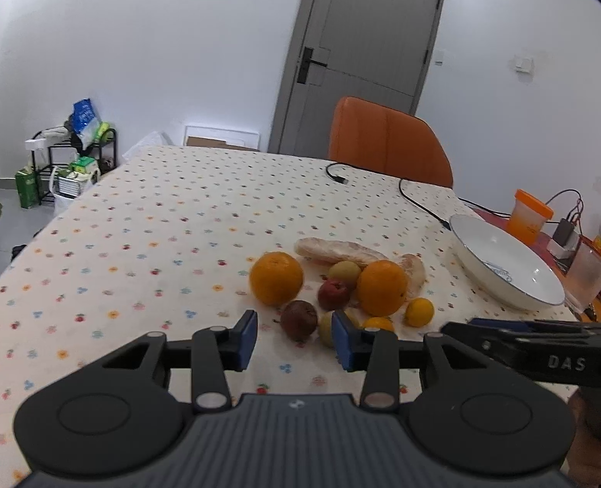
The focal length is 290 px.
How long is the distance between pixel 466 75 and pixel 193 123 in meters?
1.588

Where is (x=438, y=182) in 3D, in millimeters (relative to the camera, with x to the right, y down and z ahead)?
(426, -192, 804)

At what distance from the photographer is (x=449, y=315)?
23.7 centimetres

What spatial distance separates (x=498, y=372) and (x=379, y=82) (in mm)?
1860

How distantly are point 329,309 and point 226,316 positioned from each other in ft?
0.252

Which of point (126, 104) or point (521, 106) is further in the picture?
point (126, 104)

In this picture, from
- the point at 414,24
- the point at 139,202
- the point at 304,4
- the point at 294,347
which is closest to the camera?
the point at 294,347

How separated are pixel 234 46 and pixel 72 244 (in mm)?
1604

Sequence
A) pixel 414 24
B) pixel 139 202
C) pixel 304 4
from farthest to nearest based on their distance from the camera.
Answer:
pixel 414 24 > pixel 304 4 > pixel 139 202

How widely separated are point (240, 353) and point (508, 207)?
4.115 feet

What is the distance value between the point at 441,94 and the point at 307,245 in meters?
1.668

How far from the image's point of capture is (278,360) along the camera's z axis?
16.7cm

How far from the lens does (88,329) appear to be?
0.142 meters

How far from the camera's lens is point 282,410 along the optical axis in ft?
0.182

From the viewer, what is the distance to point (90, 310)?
0.154 m

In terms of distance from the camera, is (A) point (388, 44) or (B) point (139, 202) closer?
(B) point (139, 202)

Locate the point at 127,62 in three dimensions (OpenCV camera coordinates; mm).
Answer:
(-1032, -1102, 1232)

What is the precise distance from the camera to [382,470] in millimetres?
38

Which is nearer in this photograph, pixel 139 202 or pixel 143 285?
pixel 143 285

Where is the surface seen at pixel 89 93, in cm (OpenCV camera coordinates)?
(-133.4, -96.8, 126.4)

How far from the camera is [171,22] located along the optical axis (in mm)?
1160

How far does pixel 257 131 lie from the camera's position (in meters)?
1.630

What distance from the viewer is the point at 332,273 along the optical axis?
0.760 ft
